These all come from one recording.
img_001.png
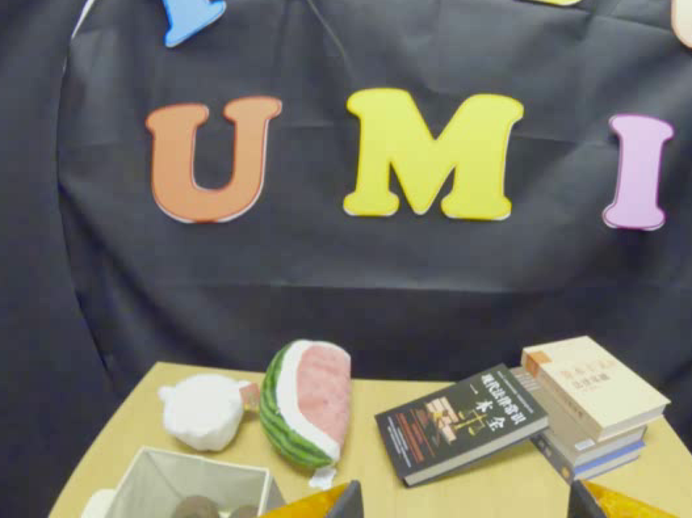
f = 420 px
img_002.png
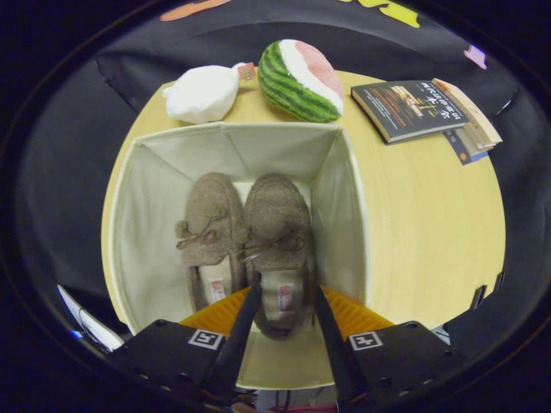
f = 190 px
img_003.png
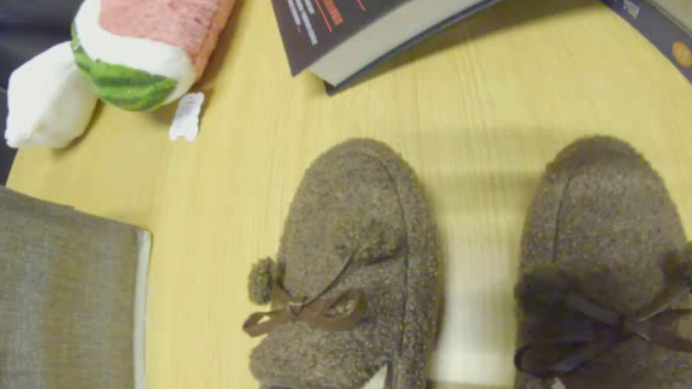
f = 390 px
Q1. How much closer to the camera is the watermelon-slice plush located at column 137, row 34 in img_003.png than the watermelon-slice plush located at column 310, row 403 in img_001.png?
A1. 0.375 m.

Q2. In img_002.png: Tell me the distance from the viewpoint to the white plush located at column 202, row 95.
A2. Around 0.243 m.

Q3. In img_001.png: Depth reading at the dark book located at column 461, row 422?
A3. Around 0.605 m.

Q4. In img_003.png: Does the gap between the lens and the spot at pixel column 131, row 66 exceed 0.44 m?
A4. No.

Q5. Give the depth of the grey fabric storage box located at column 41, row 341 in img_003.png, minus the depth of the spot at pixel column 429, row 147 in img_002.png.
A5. -0.134 m.

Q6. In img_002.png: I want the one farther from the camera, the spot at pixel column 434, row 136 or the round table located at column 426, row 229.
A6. The spot at pixel column 434, row 136.

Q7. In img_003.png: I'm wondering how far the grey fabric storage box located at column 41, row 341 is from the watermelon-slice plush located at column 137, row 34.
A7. Around 0.275 m.

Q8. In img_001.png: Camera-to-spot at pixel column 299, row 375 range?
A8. Around 0.690 m.

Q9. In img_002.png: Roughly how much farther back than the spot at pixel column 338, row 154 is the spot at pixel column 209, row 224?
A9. Around 0.061 m.

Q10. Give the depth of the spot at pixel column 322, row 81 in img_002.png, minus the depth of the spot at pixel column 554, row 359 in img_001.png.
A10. -0.433 m.

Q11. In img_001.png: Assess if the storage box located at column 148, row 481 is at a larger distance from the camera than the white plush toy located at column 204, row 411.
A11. No.

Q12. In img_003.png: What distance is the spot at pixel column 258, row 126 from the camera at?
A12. Around 0.300 m.

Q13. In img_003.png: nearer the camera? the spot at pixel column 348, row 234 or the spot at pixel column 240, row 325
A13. The spot at pixel column 348, row 234.

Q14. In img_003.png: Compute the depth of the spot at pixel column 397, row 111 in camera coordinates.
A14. Around 0.262 m.

